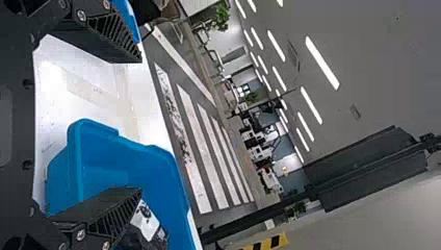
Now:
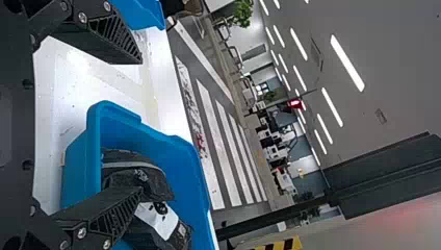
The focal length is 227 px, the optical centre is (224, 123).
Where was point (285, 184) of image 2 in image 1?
[271, 183]
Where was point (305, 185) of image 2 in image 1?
[290, 183]
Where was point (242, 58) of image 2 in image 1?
[222, 61]
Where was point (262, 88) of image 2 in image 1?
[244, 89]
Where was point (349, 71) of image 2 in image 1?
[325, 70]
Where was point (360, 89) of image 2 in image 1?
[335, 87]
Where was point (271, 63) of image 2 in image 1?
[251, 64]
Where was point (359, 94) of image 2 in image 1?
[335, 92]
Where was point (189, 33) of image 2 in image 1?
[168, 39]
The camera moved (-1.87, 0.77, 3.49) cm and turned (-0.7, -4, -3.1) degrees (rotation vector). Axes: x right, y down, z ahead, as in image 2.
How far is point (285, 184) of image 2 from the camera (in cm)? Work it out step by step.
Match in image 1: (271, 183)
Lens distortion: small
Corrected for the turn = (271, 183) rotated by (0.7, 4, 3.1) degrees = (284, 184)
Parallax in x = 284 − 285 = -1 px, too small to triangulate
Depth ≈ 878.6 cm
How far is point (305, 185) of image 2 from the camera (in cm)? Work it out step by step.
Match in image 1: (290, 183)
Lens distortion: small
Corrected for the turn = (290, 183) rotated by (0.7, 4, 3.1) degrees = (304, 185)
Parallax in x = 304 − 305 = -1 px, too small to triangulate
Depth ≈ 941.6 cm
